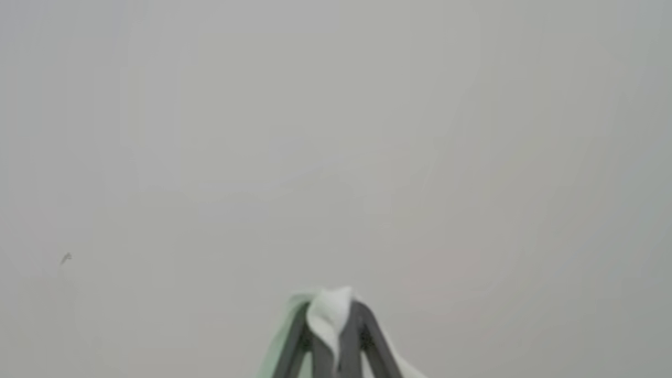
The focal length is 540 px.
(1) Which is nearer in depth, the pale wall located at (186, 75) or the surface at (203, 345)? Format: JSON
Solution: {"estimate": "pale wall located at (186, 75)"}
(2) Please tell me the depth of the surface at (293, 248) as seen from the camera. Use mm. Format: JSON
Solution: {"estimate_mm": 417}
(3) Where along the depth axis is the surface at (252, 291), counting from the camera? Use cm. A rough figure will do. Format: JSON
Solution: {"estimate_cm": 42}
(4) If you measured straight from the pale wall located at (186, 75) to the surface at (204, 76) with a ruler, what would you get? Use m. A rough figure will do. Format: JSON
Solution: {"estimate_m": 0.01}
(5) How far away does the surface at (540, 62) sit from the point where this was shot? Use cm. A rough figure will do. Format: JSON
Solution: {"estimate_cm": 42}
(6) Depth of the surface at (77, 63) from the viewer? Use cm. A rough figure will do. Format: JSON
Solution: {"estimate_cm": 35}
